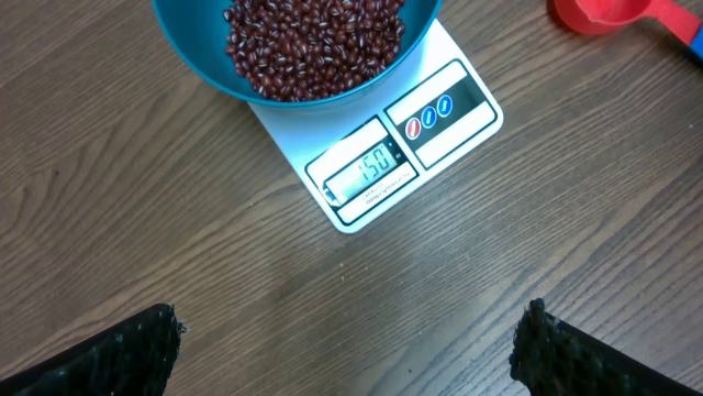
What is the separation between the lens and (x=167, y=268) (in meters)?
0.291

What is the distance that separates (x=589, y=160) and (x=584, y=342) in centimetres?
25.1

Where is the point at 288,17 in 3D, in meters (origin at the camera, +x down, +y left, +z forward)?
(-0.121, 0.043, 0.237)

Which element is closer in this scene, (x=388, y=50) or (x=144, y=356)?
(x=144, y=356)

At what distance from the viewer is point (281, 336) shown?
0.282 m

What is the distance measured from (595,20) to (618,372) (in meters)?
0.279

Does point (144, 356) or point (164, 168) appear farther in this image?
point (164, 168)

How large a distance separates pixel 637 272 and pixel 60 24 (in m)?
0.519

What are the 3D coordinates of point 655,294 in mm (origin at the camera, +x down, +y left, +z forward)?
(71, -227, 266)

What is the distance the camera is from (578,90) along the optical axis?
0.911 feet

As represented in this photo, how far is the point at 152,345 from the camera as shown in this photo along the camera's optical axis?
8.4 cm

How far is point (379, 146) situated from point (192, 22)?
14.7 centimetres

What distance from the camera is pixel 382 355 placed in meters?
0.276

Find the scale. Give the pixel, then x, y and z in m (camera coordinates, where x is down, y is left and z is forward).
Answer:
[441, 66], at (-0.098, -0.065, 0.264)

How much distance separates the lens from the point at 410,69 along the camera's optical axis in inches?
10.40

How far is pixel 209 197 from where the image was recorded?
11.52 inches

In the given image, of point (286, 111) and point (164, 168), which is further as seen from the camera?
point (164, 168)

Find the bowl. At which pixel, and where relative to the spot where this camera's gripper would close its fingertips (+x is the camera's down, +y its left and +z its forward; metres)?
[198,55], offset (-0.119, 0.092, 0.116)

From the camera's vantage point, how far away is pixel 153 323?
8.4 centimetres
